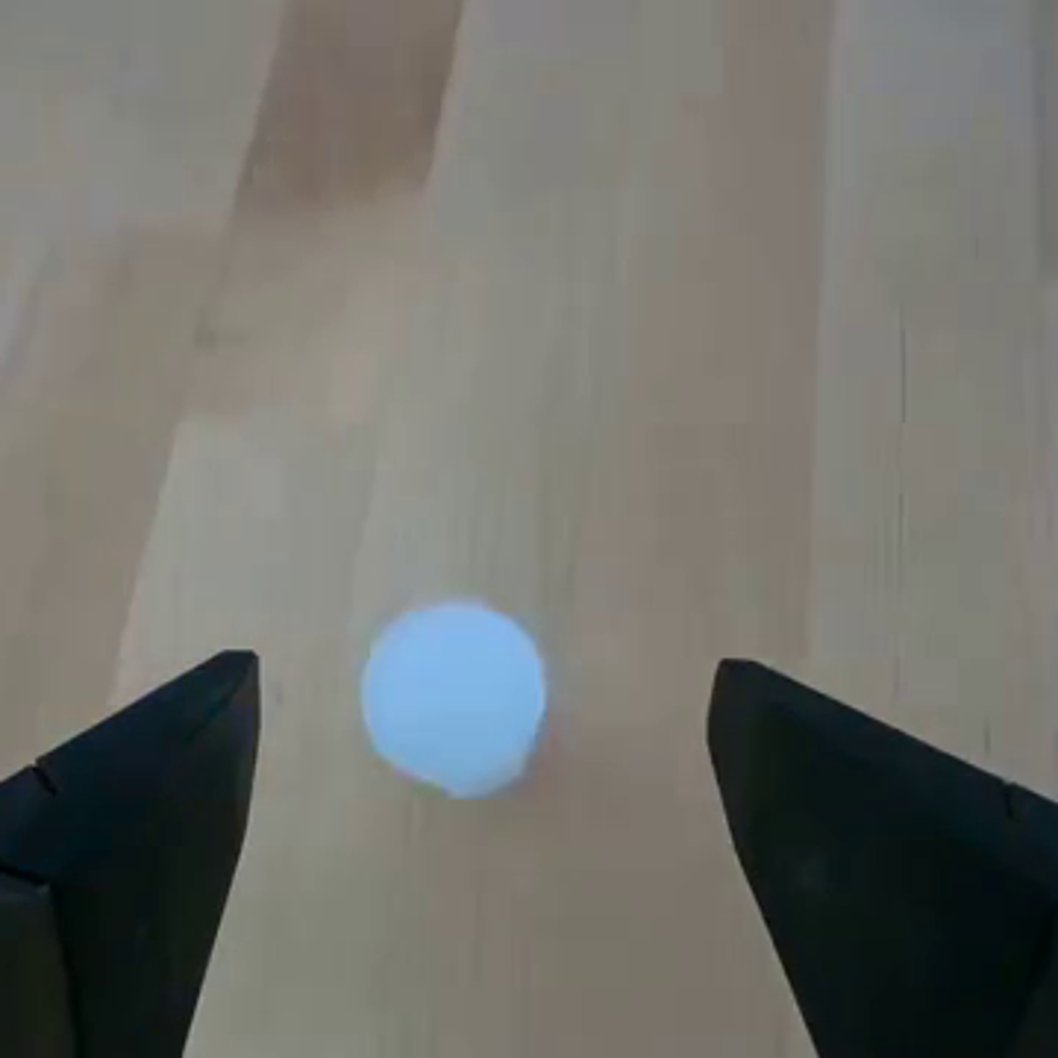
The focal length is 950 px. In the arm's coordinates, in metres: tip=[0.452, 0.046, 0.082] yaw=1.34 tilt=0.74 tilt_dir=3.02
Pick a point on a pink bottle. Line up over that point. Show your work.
Pink bottle: at (454, 695)
Going straight down, the gripper lands at: (494, 740)
Offset right in the picture ≈ -0.006 m
Offset up in the picture ≈ 0.007 m
Picture right, in the arm's axes = (cos(yaw), sin(yaw)) = (cos(1.34), sin(1.34)) = (0.229, 0.973)
Picture up, in the arm's axes = (-sin(yaw), cos(yaw)) = (-0.973, 0.229)
Move = offset right × picture right + offset up × picture up = -0.006 × (0.229, 0.973) + 0.007 × (-0.973, 0.229) = (-0.008, -0.004) m
New position = tip + move = (0.452, 0.046) + (-0.008, -0.004) = (0.444, 0.042) m
Length of the move = √((-0.008)² + (-0.004)²) = 0.009 m
Lined up already (within 0.02 m)? 0.009 < 0.02, so yes
